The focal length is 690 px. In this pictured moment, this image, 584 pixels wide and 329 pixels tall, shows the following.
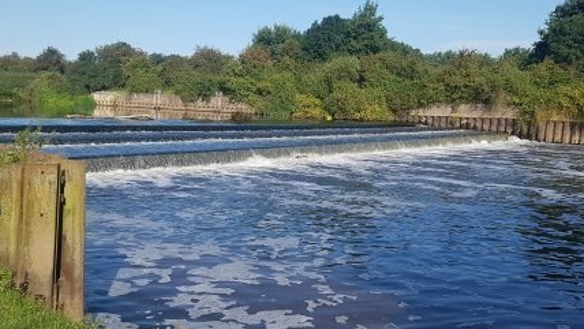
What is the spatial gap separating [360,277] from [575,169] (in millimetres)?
21377

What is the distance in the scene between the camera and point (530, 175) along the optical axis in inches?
1020

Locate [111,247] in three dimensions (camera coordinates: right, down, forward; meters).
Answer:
(-3.03, 1.39, 11.63)

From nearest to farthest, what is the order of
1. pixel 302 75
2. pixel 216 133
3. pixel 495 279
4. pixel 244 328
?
pixel 244 328
pixel 495 279
pixel 216 133
pixel 302 75

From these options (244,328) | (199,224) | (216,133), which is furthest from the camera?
(216,133)

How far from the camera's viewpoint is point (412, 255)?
12217 mm

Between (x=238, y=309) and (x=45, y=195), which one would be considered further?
(x=238, y=309)

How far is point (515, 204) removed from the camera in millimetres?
18736

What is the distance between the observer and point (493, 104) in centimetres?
5880

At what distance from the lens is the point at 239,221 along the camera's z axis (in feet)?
47.5

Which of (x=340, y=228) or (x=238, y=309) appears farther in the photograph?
(x=340, y=228)

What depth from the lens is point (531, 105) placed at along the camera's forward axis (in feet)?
174

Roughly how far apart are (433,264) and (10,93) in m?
76.4

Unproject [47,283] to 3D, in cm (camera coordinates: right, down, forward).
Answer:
(-240, 116, 682)

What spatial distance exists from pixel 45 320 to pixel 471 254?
8.54 metres

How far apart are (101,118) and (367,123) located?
1972cm

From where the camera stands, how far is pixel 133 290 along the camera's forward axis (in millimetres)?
9367

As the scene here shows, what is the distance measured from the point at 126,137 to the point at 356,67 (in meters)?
42.8

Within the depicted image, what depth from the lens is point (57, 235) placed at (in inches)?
273

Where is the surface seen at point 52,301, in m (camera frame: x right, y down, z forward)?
(-2.37, 1.35, 6.89)

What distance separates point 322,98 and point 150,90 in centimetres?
2317

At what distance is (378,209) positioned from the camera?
16.9 metres

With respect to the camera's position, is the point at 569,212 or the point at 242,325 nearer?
the point at 242,325
